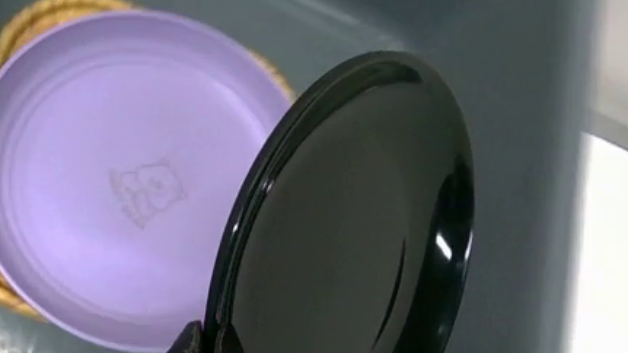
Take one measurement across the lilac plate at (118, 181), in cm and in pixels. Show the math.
Physical span ~ 19.1 cm
Edges: (48, 318), (170, 15)
Span in pixels = sqrt((170 - 48)**2 + (318 - 15)**2) = 327 px
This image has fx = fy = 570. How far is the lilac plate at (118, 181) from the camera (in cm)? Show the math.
Distance from the camera = focal length * physical span / span in pixels = 570 * 19.1 / 327 = 33.3 cm
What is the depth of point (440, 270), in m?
0.199
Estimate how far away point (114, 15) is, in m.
0.329
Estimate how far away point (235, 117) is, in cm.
36.3
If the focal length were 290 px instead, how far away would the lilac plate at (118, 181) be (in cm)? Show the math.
Distance from the camera = focal length * physical span / span in pixels = 290 * 19.1 / 327 = 16.9 cm
